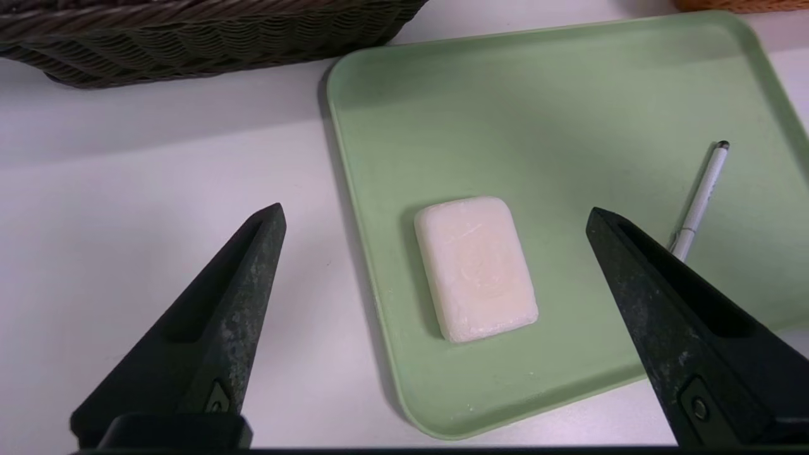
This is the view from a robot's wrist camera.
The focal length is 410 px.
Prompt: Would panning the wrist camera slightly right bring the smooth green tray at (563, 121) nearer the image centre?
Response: yes

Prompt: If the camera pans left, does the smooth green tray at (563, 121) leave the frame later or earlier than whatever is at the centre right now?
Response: earlier

